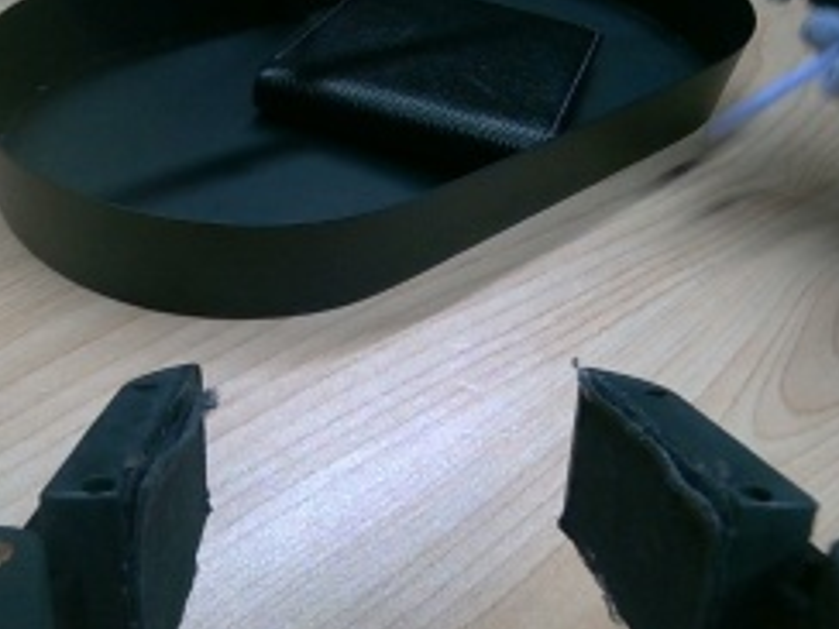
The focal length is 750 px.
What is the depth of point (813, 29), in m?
0.226
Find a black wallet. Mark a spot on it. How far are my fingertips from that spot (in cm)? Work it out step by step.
Where the fingertips would meet: at (380, 431), depth: about 11.4 cm
Black wallet: at (431, 73), depth: about 24.5 cm
Ahead = object depth - fingertip depth = 24.5 - 11.4 = 13.1 cm
Right of the fingertips: about 2.8 cm
Down from the fingertips: about -10.9 cm
Straight-line distance = sqrt(ahead^2 + right^2 + down^2) = sqrt(13.1^2 + 2.8^2 + (-10.9)^2) = 17.3 cm
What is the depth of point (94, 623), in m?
0.073
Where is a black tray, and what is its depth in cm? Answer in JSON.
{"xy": [324, 225], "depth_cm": 17.7}
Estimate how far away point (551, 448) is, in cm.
17.4
